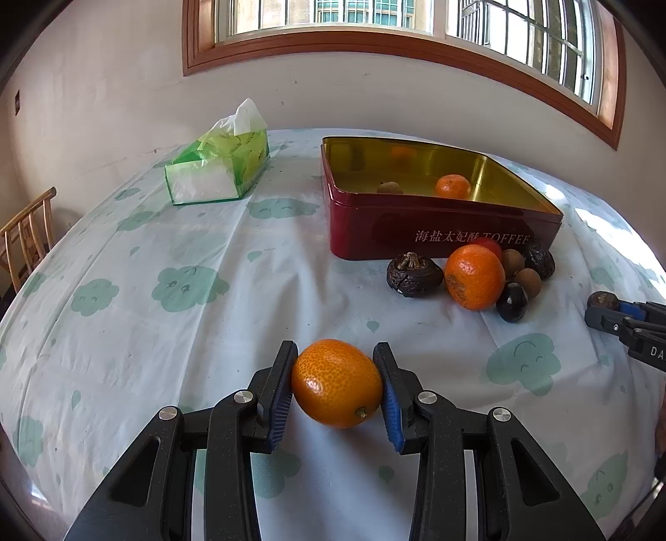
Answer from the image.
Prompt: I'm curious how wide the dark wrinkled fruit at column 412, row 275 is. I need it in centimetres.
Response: That'd be about 3.3 cm.

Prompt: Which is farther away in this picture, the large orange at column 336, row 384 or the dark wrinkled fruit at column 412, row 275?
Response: Looks like the dark wrinkled fruit.

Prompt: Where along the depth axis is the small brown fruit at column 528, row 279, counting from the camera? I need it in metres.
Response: It's 0.150 m away.

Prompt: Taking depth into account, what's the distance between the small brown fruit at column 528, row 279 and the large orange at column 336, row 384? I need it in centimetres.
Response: Roughly 16.2 cm.

